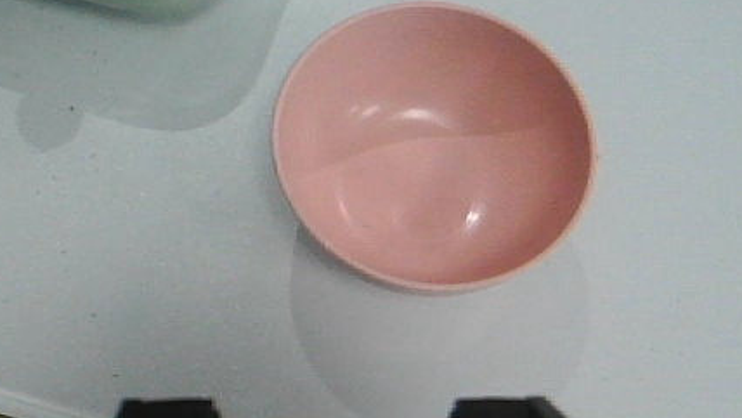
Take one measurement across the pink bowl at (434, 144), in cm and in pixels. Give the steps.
Real size ≈ 13.4 cm
Edge pixels: (348, 20), (516, 271)
Size in pixels = √((516 − 348)² + (271 − 20)²) = 302 px
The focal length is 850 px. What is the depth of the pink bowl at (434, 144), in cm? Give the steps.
Distance from the camera = focal length × real size ÷ size in pixels = 850 × 13.4 ÷ 302 = 37.7 cm
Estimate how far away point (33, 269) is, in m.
0.387
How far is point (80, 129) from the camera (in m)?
0.415
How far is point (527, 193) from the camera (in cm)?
37.2
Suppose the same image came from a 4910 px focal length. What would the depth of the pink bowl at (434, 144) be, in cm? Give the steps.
Distance from the camera = focal length × real size ÷ size in pixels = 4910 × 13.4 ÷ 302 = 217.9 cm
